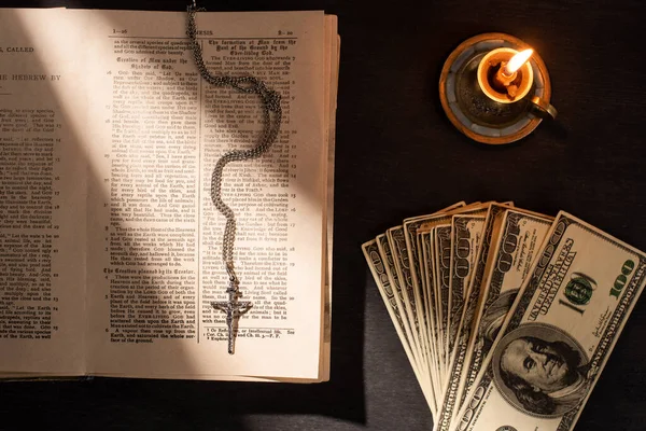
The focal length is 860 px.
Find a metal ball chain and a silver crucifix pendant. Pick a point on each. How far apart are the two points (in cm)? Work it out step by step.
Metal ball chain: at (235, 154), depth: about 51.0 cm
Silver crucifix pendant: at (233, 308), depth: about 51.3 cm
Offset in the image plane: about 9.2 cm
Depth offset = 51.3 - 51.0 = 0.3 cm
Total distance = sqrt(offset in the image plane^2 + depth offset^2) = sqrt(9.2^2 + 0.3^2) = 9.2 cm
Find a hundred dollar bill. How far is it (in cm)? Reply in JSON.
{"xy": [501, 287], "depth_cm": 51.5}
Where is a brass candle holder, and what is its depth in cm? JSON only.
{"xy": [494, 89], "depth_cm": 50.1}
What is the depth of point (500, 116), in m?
0.505
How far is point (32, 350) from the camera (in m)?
0.518
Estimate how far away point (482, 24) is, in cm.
51.4
